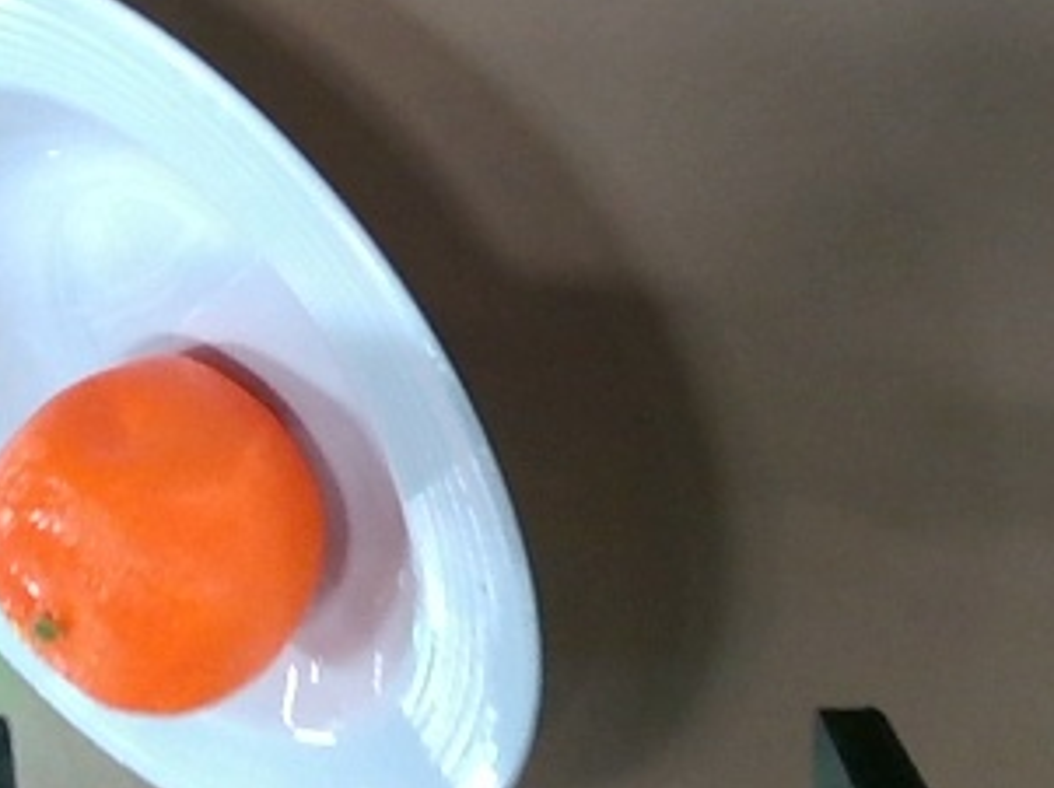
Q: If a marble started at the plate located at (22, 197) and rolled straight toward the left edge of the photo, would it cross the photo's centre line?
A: No
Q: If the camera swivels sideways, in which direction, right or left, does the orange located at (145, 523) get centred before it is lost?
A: Left
